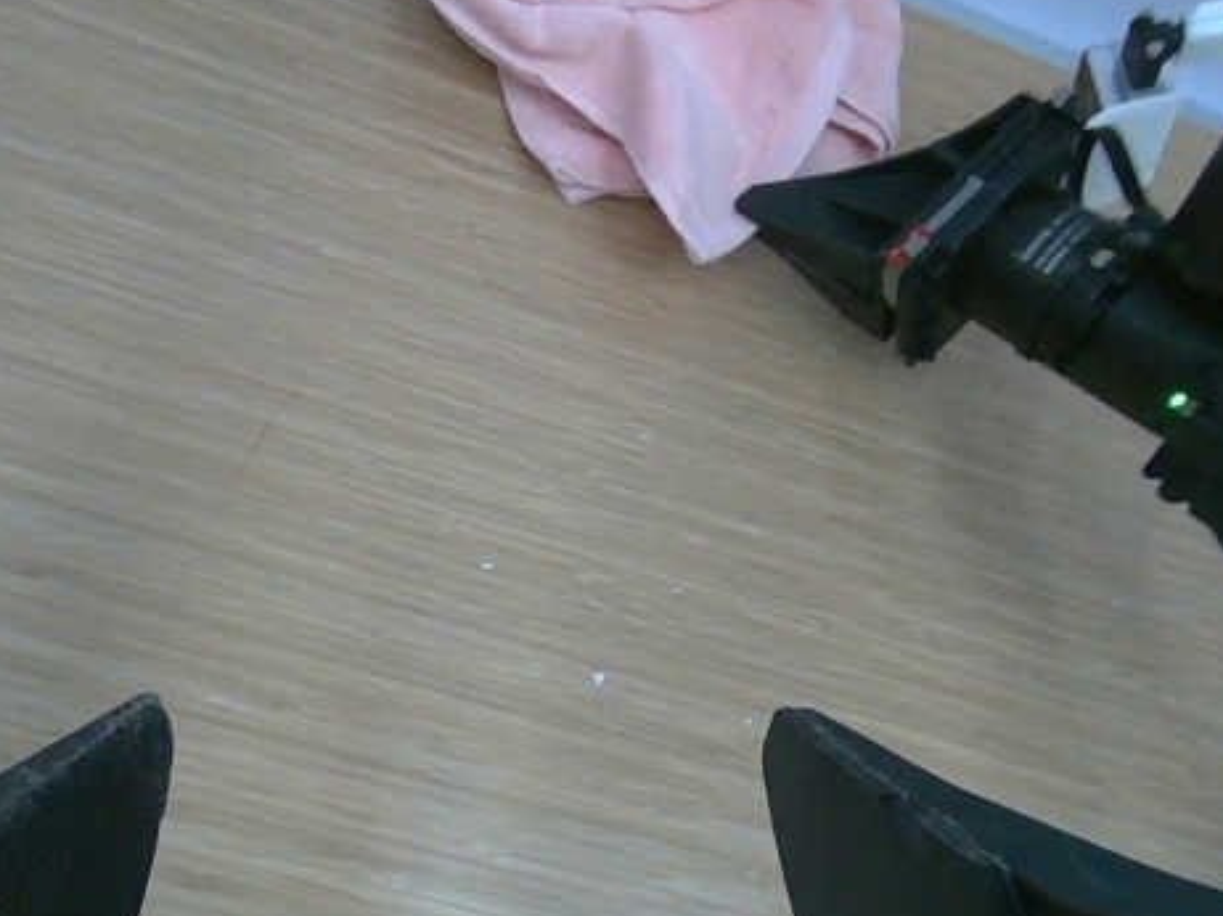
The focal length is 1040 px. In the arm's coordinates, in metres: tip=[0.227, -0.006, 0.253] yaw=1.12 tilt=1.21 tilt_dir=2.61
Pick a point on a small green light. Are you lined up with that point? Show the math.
Small green light: pixel (1179, 401)
Spot straight below the gripper: (340, 862)
Error right in the picture ~ 0.277 m
Error up in the picture ~ 0.152 m
Picture right, in the arm's axes = (cos(yaw), sin(yaw)) = (cos(1.12), sin(1.12)) = (0.436, 0.900)
Picture up, in the arm's axes = (-sin(yaw), cos(yaw)) = (-0.900, 0.436)
Move = error right * picture right + error up * picture up = 0.277 * (0.436, 0.900) + 0.152 * (-0.900, 0.436) = (-0.016, 0.316) m
Target = tip + move = (0.227, -0.006) + (-0.016, 0.316) = (0.211, 0.310) m
Distance to move = sqrt((-0.016)**2 + 0.316**2) = 0.316 m
Lined up (within 0.02 m)? 0.316 >= 0.02, so no
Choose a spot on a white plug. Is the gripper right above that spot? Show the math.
White plug: pixel (1216, 22)
Spot straight below the gripper: (340, 862)
Error right in the picture ~ 0.308 m
Error up in the picture ~ 0.307 m
Picture right, in the arm's axes = (cos(yaw), sin(yaw)) = (cos(1.12), sin(1.12)) = (0.436, 0.900)
Picture up, in the arm's axes = (-sin(yaw), cos(yaw)) = (-0.900, 0.436)
Move = error right * picture right + error up * picture up = 0.308 * (0.436, 0.900) + 0.307 * (-0.900, 0.436) = (-0.142, 0.411) m
Target = tip + move = (0.227, -0.006) + (-0.142, 0.411) = (0.085, 0.405) m
Distance to move = sqrt((-0.142)**2 + 0.411**2) = 0.435 m
Lined up (within 0.02 m)? 0.435 >= 0.02, so no
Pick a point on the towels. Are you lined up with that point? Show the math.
Towels: pixel (668, 67)
Spot straight below the gripper: (340, 862)
Error right in the picture ~ 0.121 m
Error up in the picture ~ 0.332 m
Picture right, in the arm's axes = (cos(yaw), sin(yaw)) = (cos(1.12), sin(1.12)) = (0.436, 0.900)
Picture up, in the arm's axes = (-sin(yaw), cos(yaw)) = (-0.900, 0.436)
Move = error right * picture right + error up * picture up = 0.121 * (0.436, 0.900) + 0.332 * (-0.900, 0.436) = (-0.246, 0.254) m
Target = tip + move = (0.227, -0.006) + (-0.246, 0.254) = (-0.019, 0.248) m
Distance to move = sqrt((-0.246)**2 + 0.254**2) = 0.354 m
Lined up (within 0.02 m)? 0.354 >= 0.02, so no
